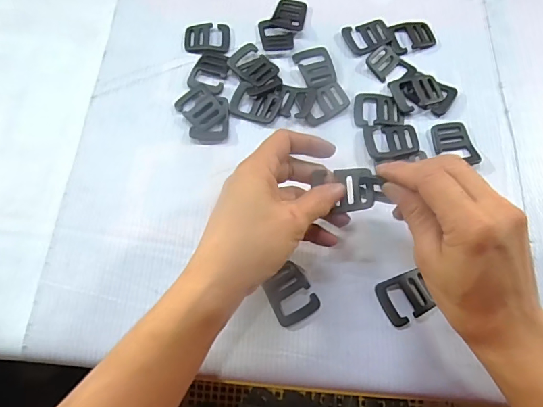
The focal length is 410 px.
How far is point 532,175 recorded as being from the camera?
13.29 inches

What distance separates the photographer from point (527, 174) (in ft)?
1.109

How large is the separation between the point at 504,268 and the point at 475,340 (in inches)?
1.85

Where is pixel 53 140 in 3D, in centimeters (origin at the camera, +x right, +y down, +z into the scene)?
(-18.9, -5.5, 35.5)

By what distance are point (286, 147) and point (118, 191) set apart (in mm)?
153

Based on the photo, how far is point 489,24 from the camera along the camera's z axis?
398 mm

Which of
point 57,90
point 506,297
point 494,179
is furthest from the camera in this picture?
point 57,90

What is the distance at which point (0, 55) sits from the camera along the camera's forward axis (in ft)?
1.280

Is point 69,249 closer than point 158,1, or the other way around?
point 69,249

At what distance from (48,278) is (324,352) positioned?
213 mm

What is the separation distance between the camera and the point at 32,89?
14.85 inches

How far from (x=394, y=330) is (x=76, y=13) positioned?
1.348ft

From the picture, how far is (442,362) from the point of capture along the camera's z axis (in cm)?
29.5

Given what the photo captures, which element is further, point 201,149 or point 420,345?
point 201,149

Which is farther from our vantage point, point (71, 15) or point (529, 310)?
point (71, 15)

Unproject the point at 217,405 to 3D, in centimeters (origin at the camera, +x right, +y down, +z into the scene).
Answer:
(-5.4, 19.9, 41.0)

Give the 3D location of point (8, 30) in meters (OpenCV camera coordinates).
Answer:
(-0.258, -0.170, 0.401)

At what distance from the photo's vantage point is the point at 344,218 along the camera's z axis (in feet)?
0.960

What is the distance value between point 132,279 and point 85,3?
11.27 inches

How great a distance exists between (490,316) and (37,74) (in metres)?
0.414

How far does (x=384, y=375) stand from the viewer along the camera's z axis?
11.46 inches

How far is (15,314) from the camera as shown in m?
0.304

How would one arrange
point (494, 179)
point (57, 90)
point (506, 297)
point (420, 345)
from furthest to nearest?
point (57, 90) → point (494, 179) → point (420, 345) → point (506, 297)
